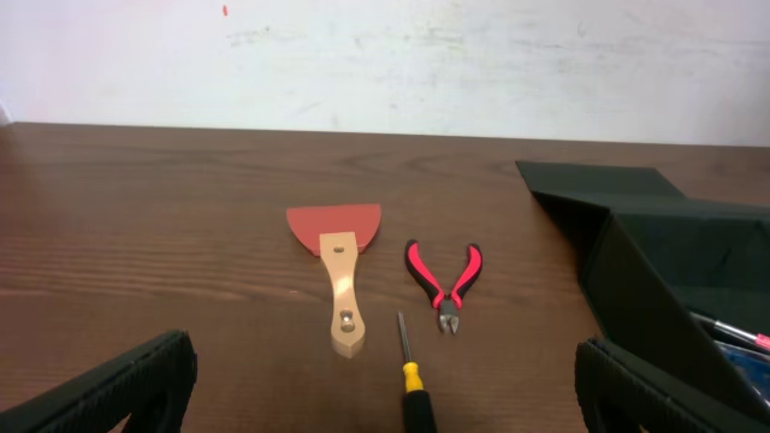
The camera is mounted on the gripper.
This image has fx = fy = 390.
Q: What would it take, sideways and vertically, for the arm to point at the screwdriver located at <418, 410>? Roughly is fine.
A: right: 19 millimetres / down: 139 millimetres
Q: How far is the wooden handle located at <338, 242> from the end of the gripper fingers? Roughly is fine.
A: 275 millimetres
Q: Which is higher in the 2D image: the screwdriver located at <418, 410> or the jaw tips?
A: the jaw tips
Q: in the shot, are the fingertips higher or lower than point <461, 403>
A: higher
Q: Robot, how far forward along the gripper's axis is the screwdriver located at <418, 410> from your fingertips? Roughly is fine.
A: 91 millimetres
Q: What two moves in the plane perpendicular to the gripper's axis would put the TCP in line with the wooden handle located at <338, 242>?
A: left: 46 millimetres / down: 110 millimetres
